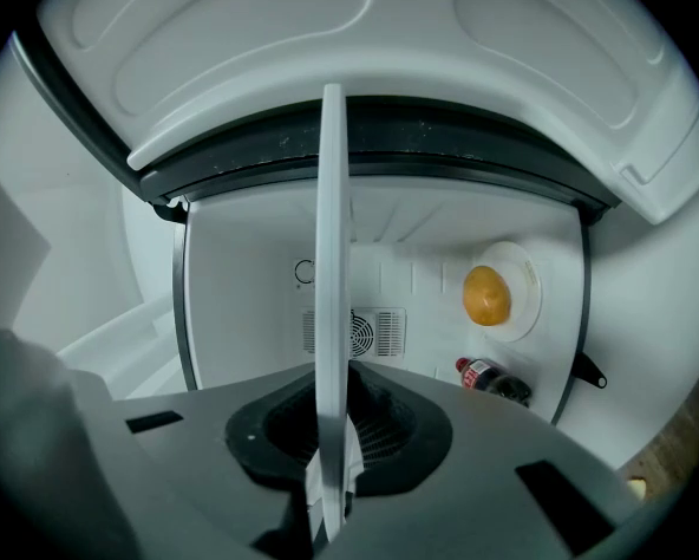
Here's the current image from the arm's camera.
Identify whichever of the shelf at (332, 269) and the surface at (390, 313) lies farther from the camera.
The surface at (390, 313)
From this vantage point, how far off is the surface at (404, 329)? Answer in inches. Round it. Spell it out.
Eleven inches
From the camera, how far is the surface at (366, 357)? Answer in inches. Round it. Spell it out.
Eleven inches
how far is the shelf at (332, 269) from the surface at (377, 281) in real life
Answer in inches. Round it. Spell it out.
Eight inches
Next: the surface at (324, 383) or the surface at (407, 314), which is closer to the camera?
The surface at (324, 383)
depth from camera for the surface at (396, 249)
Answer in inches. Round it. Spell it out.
Eleven inches
